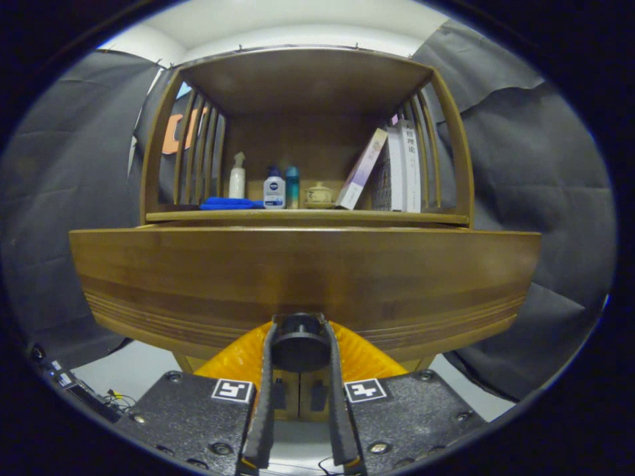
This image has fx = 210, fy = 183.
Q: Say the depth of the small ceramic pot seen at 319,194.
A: About 53.6 cm.
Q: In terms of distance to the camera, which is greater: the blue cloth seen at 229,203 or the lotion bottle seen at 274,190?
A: The lotion bottle.
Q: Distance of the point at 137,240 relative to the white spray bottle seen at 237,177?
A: About 47.7 cm.
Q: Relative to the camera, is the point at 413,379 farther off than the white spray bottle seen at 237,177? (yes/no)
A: No.
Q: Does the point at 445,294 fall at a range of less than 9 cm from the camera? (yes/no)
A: No.
